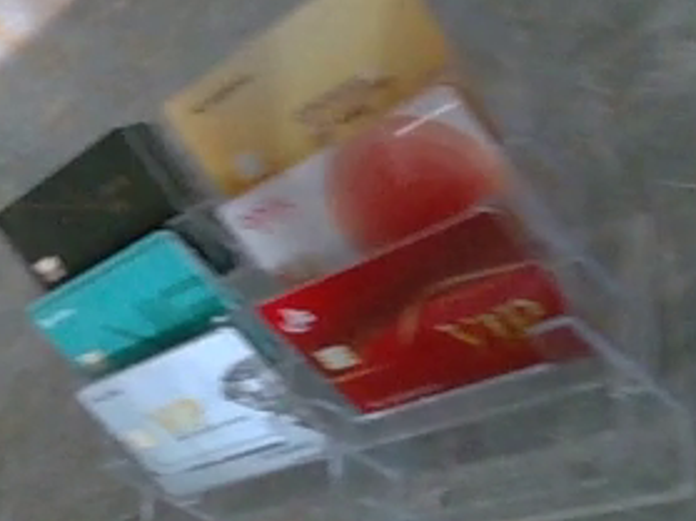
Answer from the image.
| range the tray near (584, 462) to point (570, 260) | 6.4 centimeters |
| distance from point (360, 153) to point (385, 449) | 11.3 centimeters |
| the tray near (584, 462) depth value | 27.6 centimeters |
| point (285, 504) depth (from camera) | 35.4 centimeters |
